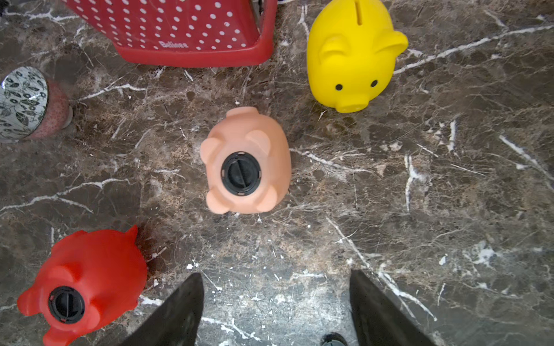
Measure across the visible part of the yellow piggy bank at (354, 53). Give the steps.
Physical size ≈ 10.2 cm
Opposite edges: (310, 31), (392, 73)
Size in the image = sqrt((392 - 310)^2 + (73 - 31)^2) = 92 px
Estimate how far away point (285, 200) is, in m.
0.29
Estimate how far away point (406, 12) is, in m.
0.29
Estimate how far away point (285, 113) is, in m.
0.30
